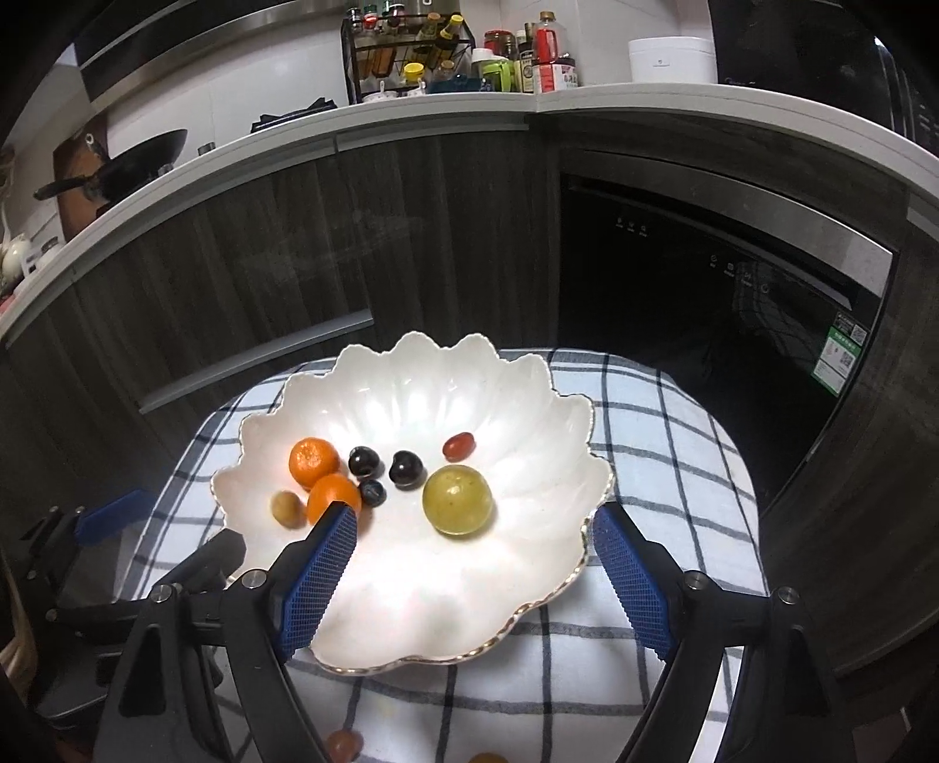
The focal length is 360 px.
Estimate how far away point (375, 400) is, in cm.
33.5
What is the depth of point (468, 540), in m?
0.245
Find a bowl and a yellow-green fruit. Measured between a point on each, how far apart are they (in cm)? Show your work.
Bowl: pixel (418, 594), depth ≈ 21.5 cm
Yellow-green fruit: pixel (458, 496), depth ≈ 22.8 cm
Gap across the image ≈ 7.2 cm
Depth gap = 22.8 − 21.5 = 1.3 cm
Total distance = √(gap across the image² + depth gap²) = √(7.2² + 1.3²) = 7.3 cm
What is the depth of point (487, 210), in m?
0.631
